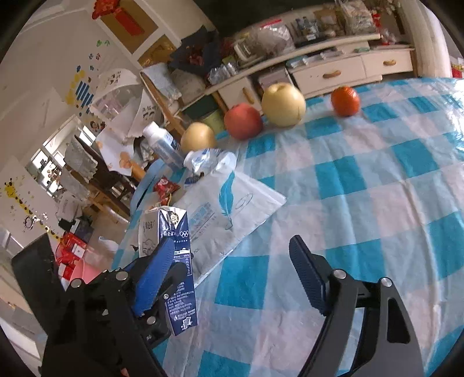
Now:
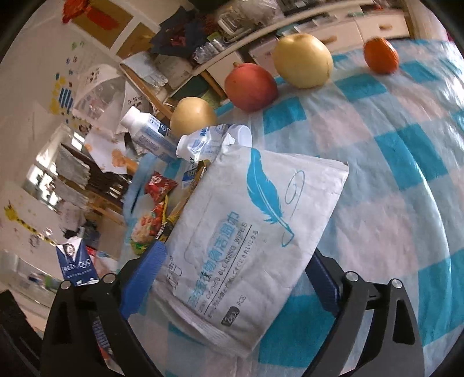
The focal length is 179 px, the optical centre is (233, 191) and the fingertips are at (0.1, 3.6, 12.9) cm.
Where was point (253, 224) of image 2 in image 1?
[215, 212]
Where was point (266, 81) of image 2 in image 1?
[254, 119]
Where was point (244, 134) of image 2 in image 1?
[230, 158]
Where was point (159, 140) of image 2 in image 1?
[170, 152]
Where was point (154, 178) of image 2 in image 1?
[162, 180]
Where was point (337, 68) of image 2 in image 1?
[311, 111]
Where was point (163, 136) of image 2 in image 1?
[174, 149]
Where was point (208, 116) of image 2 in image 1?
[209, 140]
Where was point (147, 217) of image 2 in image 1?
[154, 205]
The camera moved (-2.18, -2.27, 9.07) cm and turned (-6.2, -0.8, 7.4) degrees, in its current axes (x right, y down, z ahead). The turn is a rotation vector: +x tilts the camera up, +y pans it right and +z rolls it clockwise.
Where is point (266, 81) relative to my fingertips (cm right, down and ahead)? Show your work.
Same point in image 1: (254, 119)
Lens distortion: too large to triangulate
Estimated depth ~ 20.4 cm
Right of the camera ~ 4.5 cm
Down from the camera ~ -14.8 cm
From the fingertips = (right, down, depth) - fingertips = (4.5, -14.8, 20.4) - (0.1, 3.6, 12.9) = (4.4, -18.4, 7.5) cm
Is that point where the fingertips would close? no
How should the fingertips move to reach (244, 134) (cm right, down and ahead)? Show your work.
Same point in image 1: (230, 158)
Lens distortion: small
Corrected for the turn = (230, 158) rotated by (6.2, 0.8, -7.4) degrees = (227, 138)
Parallax in x = 227 - 244 = -17 px
Pixels from centre = 227 - 233 = -6 px
Depth = (focal length * move right - pixels from centre * move ahead) / parallax = (179 * (-2.18) - (-6) * 9.07) / (-17) = (-390.22 - (-54.42)) / (-17) = -335.8 / (-17) = 19.8 cm
Right of the camera ~ 1.2 cm
Down from the camera ~ -6.6 cm
From the fingertips = (right, down, depth) - fingertips = (1.2, -6.6, 19.8) - (0.1, 3.6, 12.9) = (1.1, -10.2, 6.9) cm
Is that point where the fingertips would close? no
